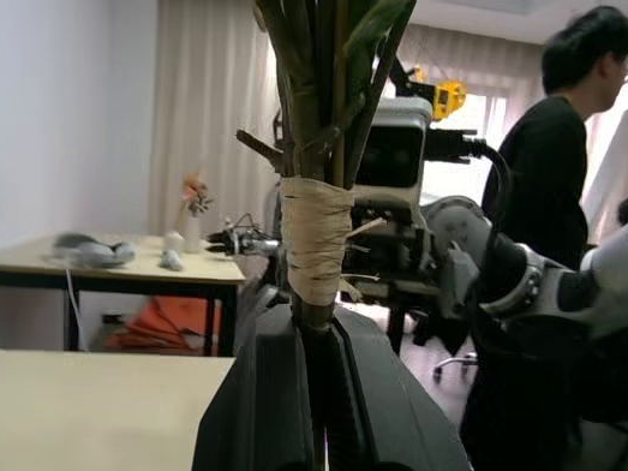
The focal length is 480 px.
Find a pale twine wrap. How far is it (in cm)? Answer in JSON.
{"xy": [316, 227], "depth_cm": 7.9}
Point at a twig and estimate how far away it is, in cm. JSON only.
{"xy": [351, 174], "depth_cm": 7.9}
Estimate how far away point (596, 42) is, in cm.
104.3
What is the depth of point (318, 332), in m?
0.084
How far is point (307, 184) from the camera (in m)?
0.077
